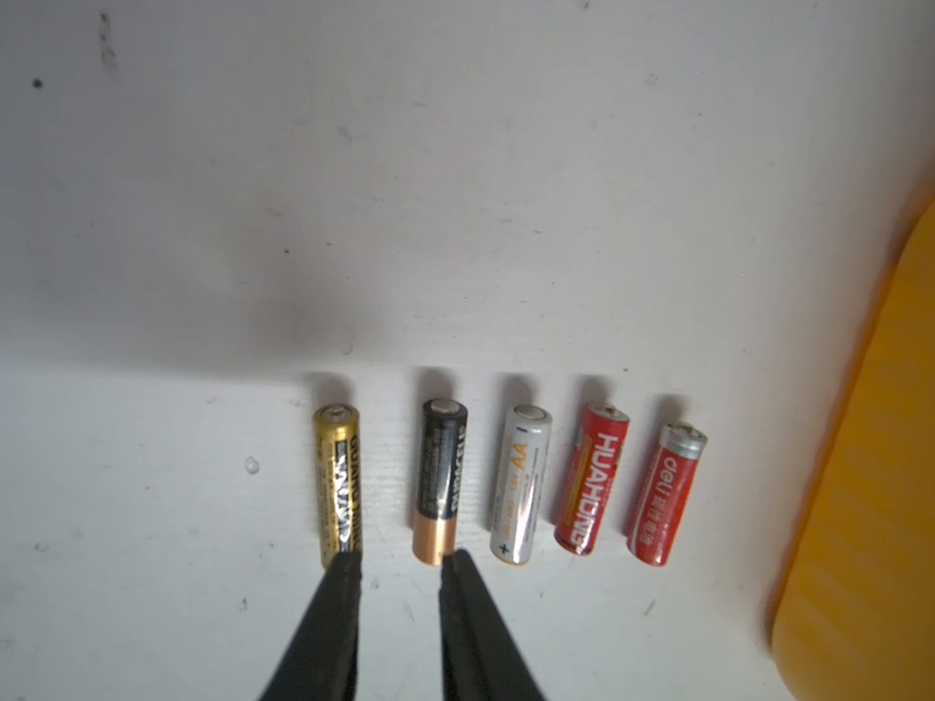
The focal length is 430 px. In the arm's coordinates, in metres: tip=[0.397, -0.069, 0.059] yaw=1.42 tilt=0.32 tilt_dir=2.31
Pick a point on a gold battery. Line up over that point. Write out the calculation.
Gold battery: pixel (336, 420)
Going straight down, the gripper lands at: (378, 464)
Offset right in the picture ≈ -0.013 m
Offset up in the picture ≈ 0.020 m
Picture right, in the arm's axes = (cos(yaw), sin(yaw)) = (cos(1.42), sin(1.42)) = (0.150, 0.989)
Picture up, in the arm's axes = (-sin(yaw), cos(yaw)) = (-0.989, 0.150)
Move = offset right × picture right + offset up × picture up = -0.013 × (0.150, 0.989) + 0.020 × (-0.989, 0.150) = (-0.022, -0.010) m
Target = tip + move = (0.397, -0.069) + (-0.022, -0.010) = (0.375, -0.079) m
Distance to move = √((-0.022)² + (-0.010)²) = 0.024 m
Lined up to begin with (within 0.02 m)? 0.024 ≥ 0.02, so no
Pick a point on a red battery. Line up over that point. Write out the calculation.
Red battery: pixel (602, 422)
Going straight down, the gripper lands at: (378, 464)
Offset right in the picture ≈ 0.070 m
Offset up in the picture ≈ 0.014 m
Picture right, in the arm's axes = (cos(yaw), sin(yaw)) = (cos(1.42), sin(1.42)) = (0.150, 0.989)
Picture up, in the arm's axes = (-sin(yaw), cos(yaw)) = (-0.989, 0.150)
Move = offset right × picture right + offset up × picture up = 0.070 × (0.150, 0.989) + 0.014 × (-0.989, 0.150) = (-0.003, 0.071) m
Target = tip + move = (0.397, -0.069) + (-0.003, 0.071) = (0.394, 0.002) m
Distance to move = √((-0.003)² + 0.071²) = 0.071 m
Lined up to begin with (within 0.02 m)? 0.071 ≥ 0.02, so no
